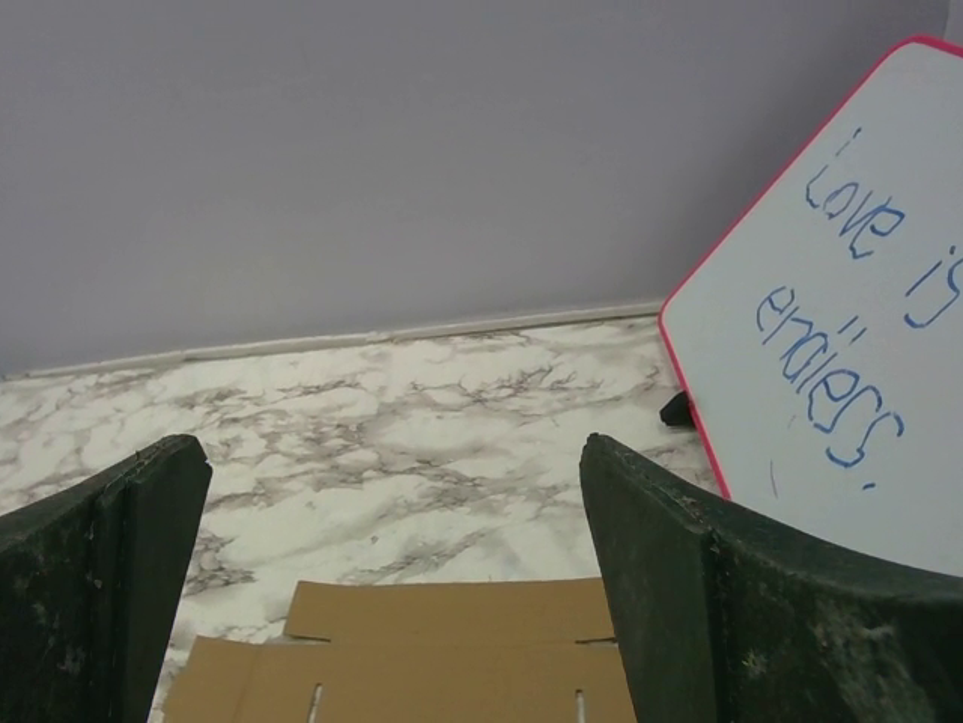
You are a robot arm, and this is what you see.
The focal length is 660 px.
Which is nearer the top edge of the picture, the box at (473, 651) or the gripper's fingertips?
the gripper's fingertips
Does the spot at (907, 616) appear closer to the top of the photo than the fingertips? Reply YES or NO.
NO
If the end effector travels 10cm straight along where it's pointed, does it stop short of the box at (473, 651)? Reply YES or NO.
NO
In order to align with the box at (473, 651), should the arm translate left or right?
right
